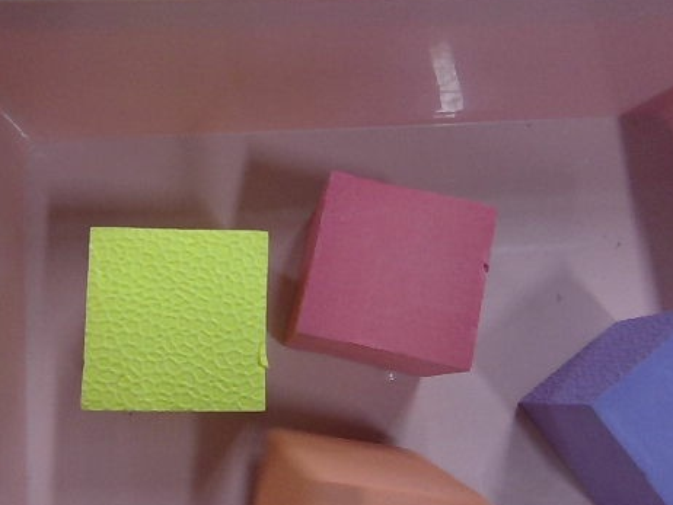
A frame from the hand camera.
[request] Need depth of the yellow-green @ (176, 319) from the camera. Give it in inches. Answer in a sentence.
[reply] The camera sees the yellow-green @ (176, 319) at a depth of 9 inches.
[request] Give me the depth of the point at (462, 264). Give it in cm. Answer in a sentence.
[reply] The point at (462, 264) is at a depth of 24 centimetres.
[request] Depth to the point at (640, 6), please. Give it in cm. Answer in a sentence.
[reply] From where the picture was taken, the point at (640, 6) is about 24 centimetres away.
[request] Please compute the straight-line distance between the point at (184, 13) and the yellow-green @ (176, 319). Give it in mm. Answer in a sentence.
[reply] Measured point to point, the point at (184, 13) and the yellow-green @ (176, 319) are 100 millimetres apart.
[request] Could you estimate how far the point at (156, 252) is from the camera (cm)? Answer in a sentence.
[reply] From the lens, the point at (156, 252) is about 23 centimetres away.
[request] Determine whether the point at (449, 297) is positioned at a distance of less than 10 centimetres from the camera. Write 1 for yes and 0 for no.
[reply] 0
